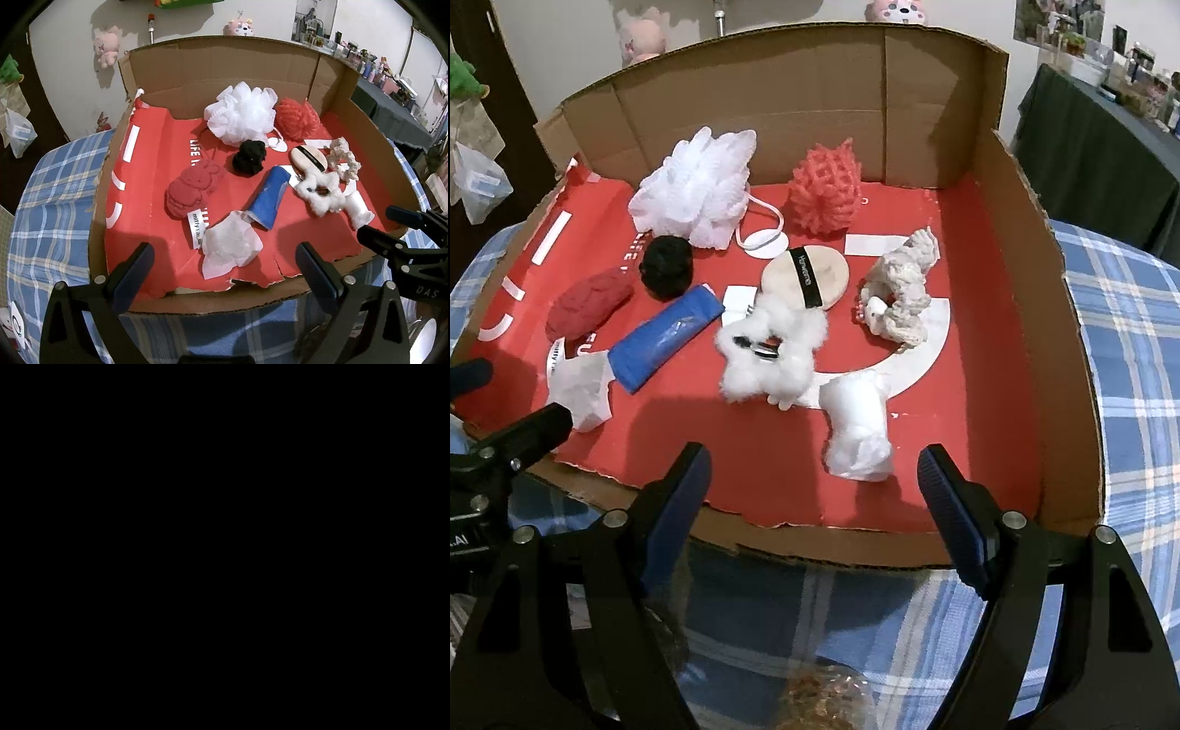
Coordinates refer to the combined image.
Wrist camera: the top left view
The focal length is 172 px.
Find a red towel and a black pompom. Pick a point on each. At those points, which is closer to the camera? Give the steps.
Red towel: at (187, 190), depth ≈ 15.8 cm
Black pompom: at (249, 157), depth ≈ 17.8 cm
Depths: 15.8 < 17.8
Closer to the camera: red towel
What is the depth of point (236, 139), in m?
0.201
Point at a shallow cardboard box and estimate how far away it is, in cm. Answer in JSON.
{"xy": [195, 73], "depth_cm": 19.6}
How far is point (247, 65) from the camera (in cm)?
19.5
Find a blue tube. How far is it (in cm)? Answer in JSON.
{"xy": [269, 196], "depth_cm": 16.8}
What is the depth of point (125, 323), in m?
0.110
